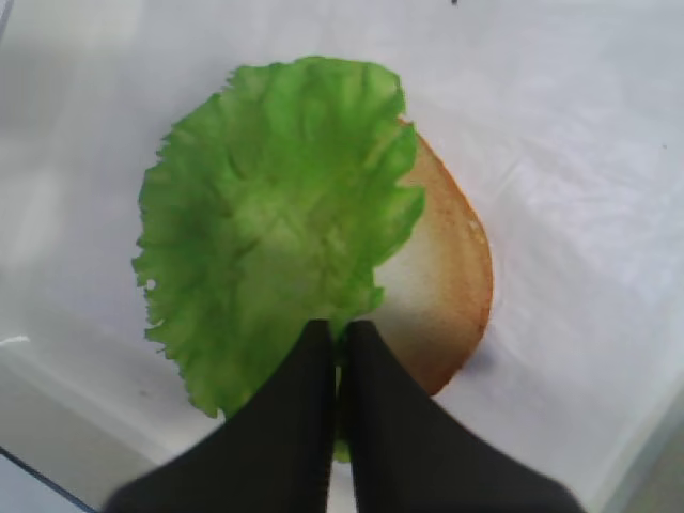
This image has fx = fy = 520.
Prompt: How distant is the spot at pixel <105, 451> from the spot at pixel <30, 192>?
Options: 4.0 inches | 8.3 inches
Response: 4.0 inches

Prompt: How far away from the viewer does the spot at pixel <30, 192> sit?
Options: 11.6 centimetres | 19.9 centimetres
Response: 19.9 centimetres

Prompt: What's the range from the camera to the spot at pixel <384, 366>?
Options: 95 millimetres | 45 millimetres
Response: 95 millimetres

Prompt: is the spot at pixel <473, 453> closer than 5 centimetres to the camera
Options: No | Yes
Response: No

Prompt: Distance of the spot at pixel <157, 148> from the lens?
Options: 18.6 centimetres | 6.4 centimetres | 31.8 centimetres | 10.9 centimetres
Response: 18.6 centimetres

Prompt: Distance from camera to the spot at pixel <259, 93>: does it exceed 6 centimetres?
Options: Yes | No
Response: Yes

